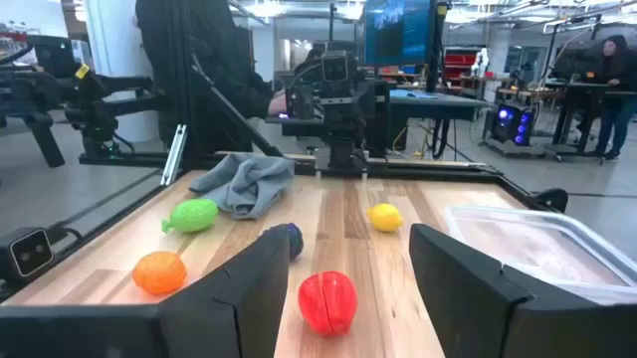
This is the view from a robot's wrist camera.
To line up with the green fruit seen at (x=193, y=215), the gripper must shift left.
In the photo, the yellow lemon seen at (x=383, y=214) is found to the right of the gripper.
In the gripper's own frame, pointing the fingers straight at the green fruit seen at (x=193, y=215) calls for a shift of 7.7 inches left and 6.3 inches down.
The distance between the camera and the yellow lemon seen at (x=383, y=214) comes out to 19.7 inches.
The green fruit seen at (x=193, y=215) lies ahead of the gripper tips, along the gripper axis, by 13.1 inches.
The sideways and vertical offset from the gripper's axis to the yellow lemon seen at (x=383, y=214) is 3.5 inches right and 6.6 inches down.
